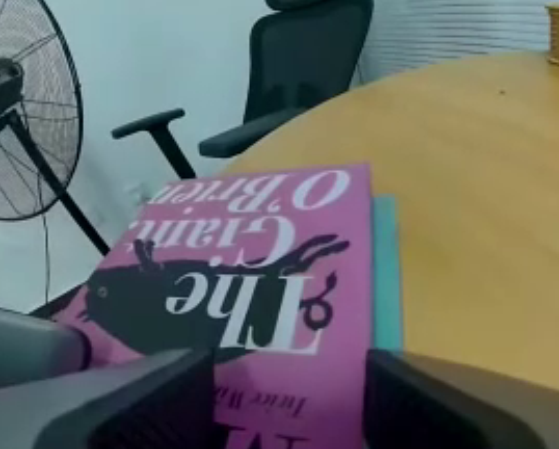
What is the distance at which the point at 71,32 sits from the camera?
0.952 m

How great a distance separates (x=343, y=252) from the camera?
0.126m

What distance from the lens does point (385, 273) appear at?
0.532ft

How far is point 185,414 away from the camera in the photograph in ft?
0.266

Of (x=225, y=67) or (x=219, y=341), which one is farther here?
(x=225, y=67)

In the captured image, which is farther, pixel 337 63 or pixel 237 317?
pixel 337 63

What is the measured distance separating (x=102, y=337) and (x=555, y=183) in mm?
324

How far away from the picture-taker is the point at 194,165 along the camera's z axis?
1.362 metres

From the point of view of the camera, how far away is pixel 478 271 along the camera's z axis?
17.8 centimetres

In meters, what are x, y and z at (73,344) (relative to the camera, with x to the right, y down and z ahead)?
(-0.080, 0.048, 0.109)

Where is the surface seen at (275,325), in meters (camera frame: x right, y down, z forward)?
(-0.002, 0.038, 0.116)

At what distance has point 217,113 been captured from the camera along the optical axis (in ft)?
4.135

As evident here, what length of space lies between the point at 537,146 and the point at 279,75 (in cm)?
85.7

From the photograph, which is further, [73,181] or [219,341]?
[73,181]

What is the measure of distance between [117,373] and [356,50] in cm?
86.7

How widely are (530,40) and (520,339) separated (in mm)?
770

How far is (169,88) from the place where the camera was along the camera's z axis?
1.165 meters

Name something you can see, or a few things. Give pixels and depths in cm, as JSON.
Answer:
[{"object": "teal book", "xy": [389, 258], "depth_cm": 16.9}]
